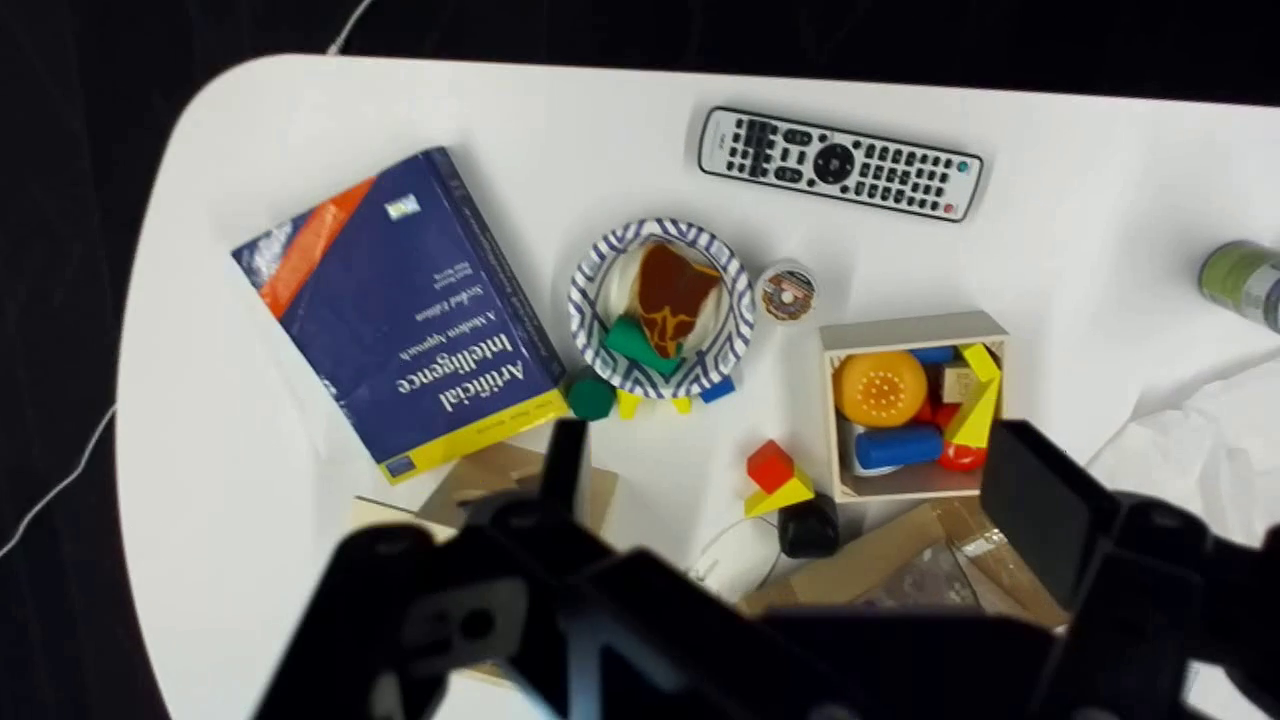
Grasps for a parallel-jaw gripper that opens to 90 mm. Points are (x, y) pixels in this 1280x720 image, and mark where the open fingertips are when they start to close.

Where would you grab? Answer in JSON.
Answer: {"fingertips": [[822, 209], [847, 114]]}

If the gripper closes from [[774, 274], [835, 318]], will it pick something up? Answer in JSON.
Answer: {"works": false, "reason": "finger_hits_object"}

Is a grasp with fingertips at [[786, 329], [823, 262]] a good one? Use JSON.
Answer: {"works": true}

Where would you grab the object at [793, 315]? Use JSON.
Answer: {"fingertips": [[743, 294], [828, 279]]}

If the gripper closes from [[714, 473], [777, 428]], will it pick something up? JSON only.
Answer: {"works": false, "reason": "slips"}

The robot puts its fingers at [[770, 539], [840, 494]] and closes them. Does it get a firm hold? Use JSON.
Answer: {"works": true}

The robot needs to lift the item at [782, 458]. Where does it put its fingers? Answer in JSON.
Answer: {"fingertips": [[740, 504], [841, 519]]}

